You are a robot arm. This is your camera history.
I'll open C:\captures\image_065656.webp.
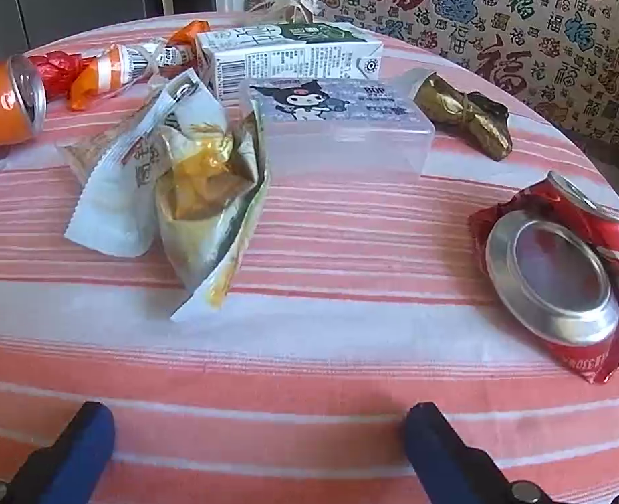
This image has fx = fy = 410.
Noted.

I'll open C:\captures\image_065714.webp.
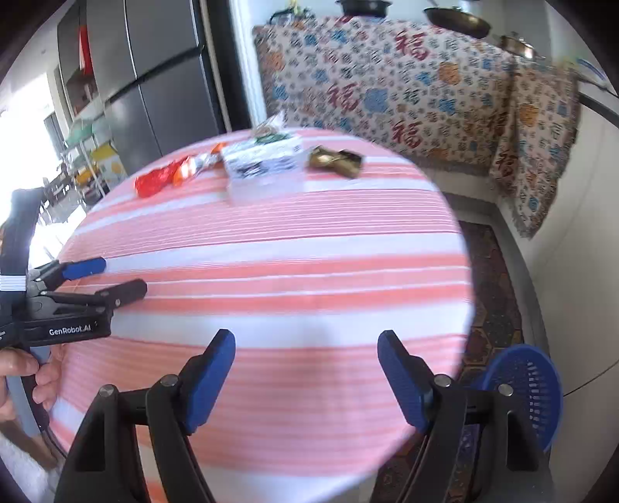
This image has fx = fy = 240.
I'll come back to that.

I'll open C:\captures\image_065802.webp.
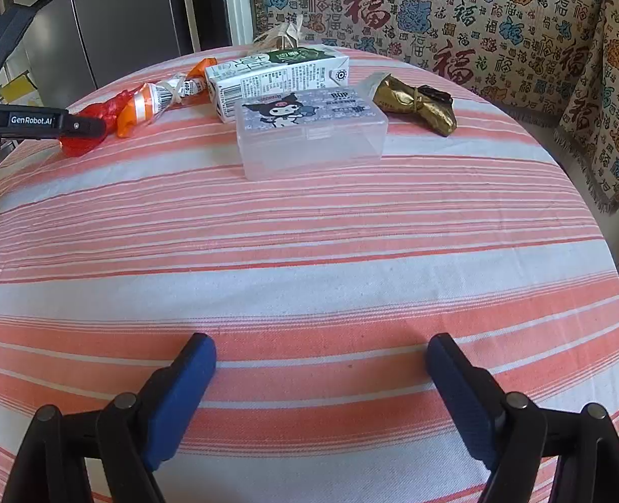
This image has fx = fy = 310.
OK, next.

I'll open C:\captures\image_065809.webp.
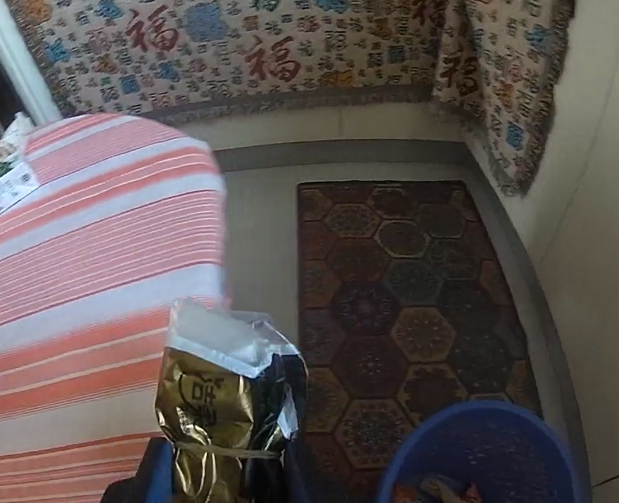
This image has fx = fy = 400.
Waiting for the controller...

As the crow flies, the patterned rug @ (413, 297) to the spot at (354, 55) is 55.6 cm.
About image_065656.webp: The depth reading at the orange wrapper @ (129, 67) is 23.3 cm.
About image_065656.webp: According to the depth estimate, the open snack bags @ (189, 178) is 13.1 cm from the camera.
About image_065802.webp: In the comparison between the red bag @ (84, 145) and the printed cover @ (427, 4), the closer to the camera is the red bag.
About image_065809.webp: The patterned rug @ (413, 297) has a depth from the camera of 79.3 cm.
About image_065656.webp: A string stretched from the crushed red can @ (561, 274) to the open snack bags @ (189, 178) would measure 14.1 cm.
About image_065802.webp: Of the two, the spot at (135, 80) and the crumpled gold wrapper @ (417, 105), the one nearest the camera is the crumpled gold wrapper @ (417, 105).
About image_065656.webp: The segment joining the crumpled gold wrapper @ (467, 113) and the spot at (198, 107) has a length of 16.1 cm.
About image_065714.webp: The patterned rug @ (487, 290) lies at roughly 65.8 cm from the camera.
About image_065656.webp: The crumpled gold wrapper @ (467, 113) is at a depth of 22.8 cm.
